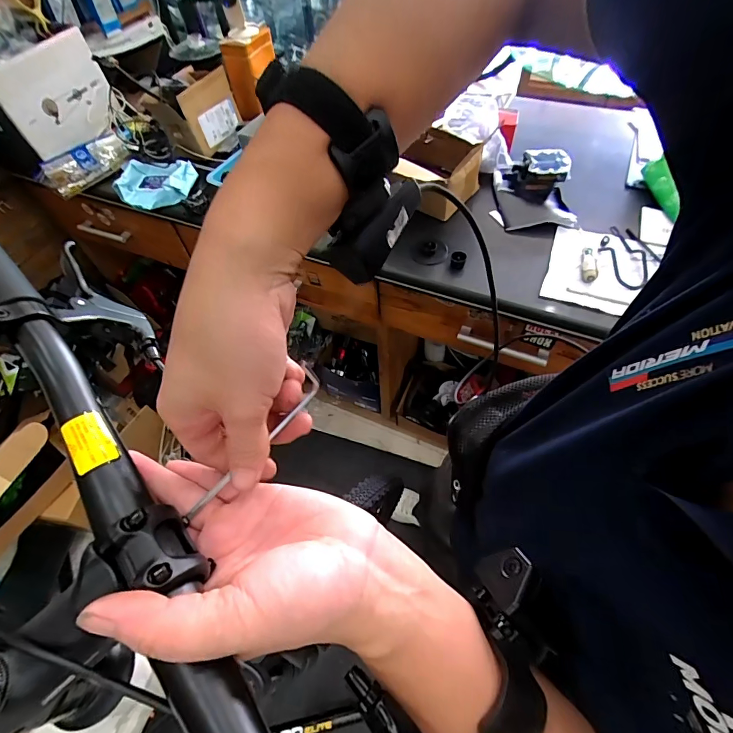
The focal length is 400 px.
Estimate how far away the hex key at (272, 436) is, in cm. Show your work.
Edges: (310, 367), (188, 524)
Physical span ≈ 11.3 cm
Span in the image = √((310 − 188)² + (524 − 367)²) = 199 px
Depth = focal length × physical span / span in the image = 400 × 11.3 / 199 = 22.7 cm
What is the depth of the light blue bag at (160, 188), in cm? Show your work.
Edges: (112, 183), (194, 184)
Physical span ≈ 19.6 cm
Span in the image = √((194 − 112)² + (184 − 183)²) = 82 px
Depth = focal length × physical span / span in the image = 400 × 19.6 / 82 = 95.6 cm
